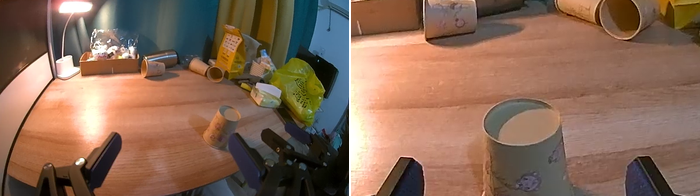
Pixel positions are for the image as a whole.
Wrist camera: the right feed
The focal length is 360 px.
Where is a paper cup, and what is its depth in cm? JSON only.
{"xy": [527, 169], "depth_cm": 22.7}
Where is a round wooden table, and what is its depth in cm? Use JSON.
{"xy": [413, 93], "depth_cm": 43.0}
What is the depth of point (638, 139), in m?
0.338
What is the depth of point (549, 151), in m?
0.229
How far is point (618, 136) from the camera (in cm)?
34.4
